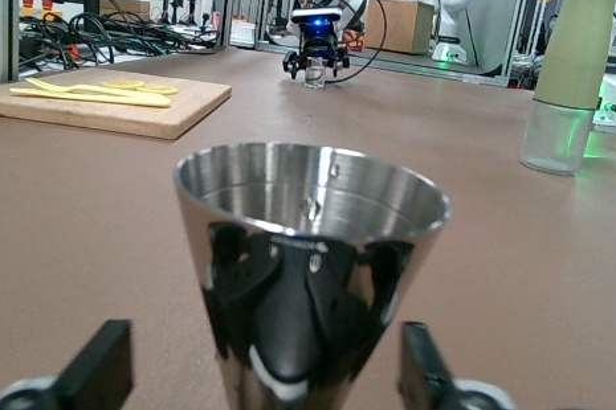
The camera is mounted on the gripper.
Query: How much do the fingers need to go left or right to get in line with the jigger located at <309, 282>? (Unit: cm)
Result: 1.2cm to the right, more or less.
